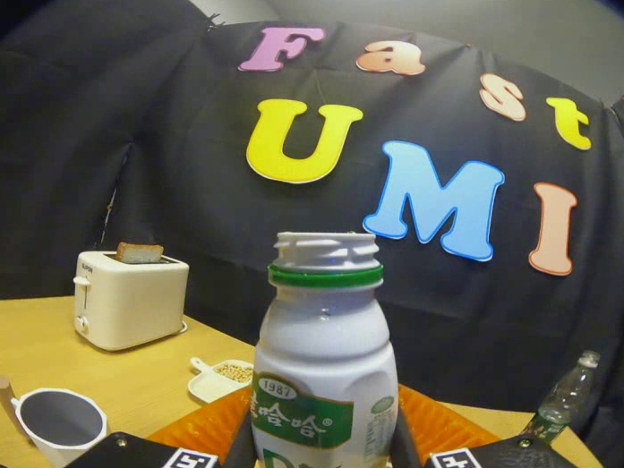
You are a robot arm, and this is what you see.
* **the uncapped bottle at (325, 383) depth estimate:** 7.7 cm
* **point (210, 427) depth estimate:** 8.4 cm
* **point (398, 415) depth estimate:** 9.5 cm
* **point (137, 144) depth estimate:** 105.8 cm
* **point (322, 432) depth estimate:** 7.4 cm
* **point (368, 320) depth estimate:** 9.0 cm
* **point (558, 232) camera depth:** 60.6 cm
